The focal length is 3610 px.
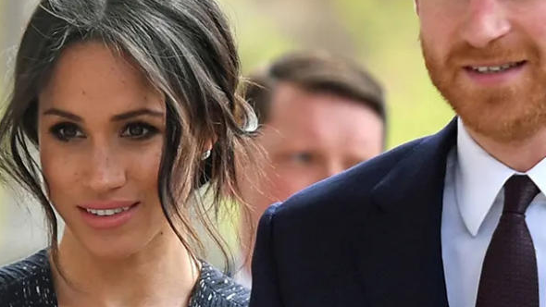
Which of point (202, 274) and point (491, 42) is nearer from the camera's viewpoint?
point (491, 42)

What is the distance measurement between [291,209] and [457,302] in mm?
486

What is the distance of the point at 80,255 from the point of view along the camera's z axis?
26.1ft

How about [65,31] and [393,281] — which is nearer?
[393,281]

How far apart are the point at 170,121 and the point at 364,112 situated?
293 centimetres

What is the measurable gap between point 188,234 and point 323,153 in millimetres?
2483

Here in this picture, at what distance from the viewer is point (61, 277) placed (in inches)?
319

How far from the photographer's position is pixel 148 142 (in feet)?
24.8

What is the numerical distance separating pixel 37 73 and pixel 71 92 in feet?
0.43

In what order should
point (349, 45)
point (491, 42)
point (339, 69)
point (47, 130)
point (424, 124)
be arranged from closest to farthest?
point (491, 42) → point (47, 130) → point (339, 69) → point (424, 124) → point (349, 45)

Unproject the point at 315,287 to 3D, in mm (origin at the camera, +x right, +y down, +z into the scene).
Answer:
(75, 239, 6465)

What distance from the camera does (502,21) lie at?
19.1 feet

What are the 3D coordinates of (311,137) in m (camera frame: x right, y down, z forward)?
(0.11, -0.05, 10.28)

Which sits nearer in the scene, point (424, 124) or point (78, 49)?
point (78, 49)

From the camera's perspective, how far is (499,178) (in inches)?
245

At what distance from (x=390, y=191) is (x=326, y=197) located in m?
0.18

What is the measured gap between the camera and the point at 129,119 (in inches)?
296

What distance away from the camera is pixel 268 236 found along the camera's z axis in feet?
21.7

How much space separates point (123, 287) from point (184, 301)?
0.67 ft

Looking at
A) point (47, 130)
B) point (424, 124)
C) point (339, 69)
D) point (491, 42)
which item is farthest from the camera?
point (424, 124)

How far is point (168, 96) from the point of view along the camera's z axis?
24.7 ft

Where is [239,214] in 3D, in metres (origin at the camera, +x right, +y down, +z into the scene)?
(-0.08, 0.15, 8.79)

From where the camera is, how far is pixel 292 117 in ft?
34.1
